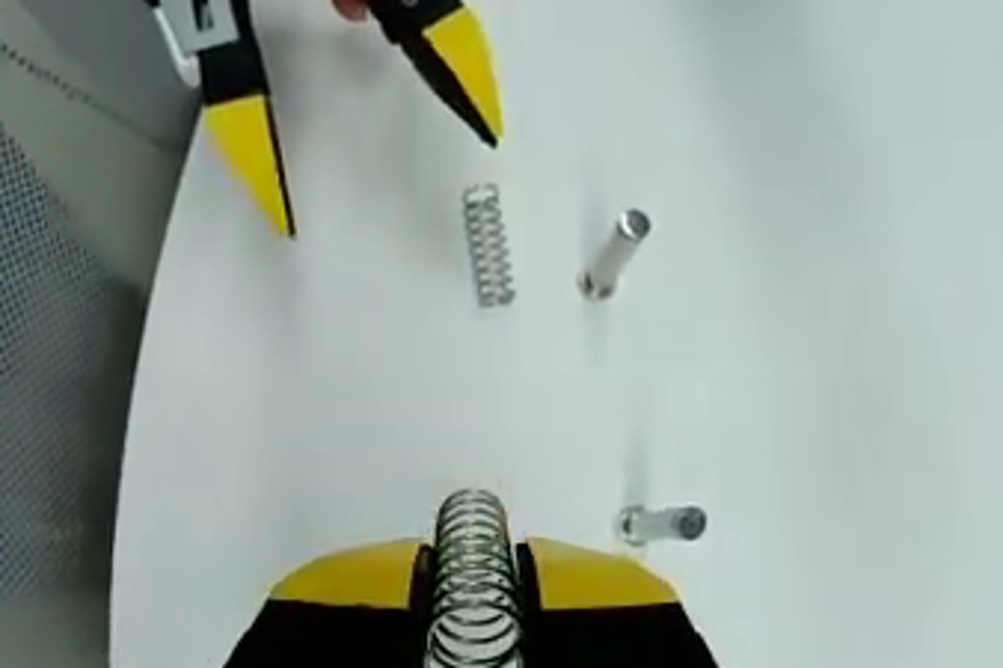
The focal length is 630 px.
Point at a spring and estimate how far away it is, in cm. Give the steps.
Location: (491, 253)
Opposite edges: (480, 184), (497, 308)
Span in pixels = √((497 − 480)² + (308 − 184)²) = 125 px
Actual span ≈ 5.7 cm
Depth = focal length × actual span / span in pixels = 630 × 5.7 / 125 = 28.7 cm
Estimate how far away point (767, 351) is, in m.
0.258
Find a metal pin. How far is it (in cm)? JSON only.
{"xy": [600, 280], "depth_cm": 25.3}
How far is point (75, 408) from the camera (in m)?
0.248
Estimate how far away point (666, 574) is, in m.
0.218
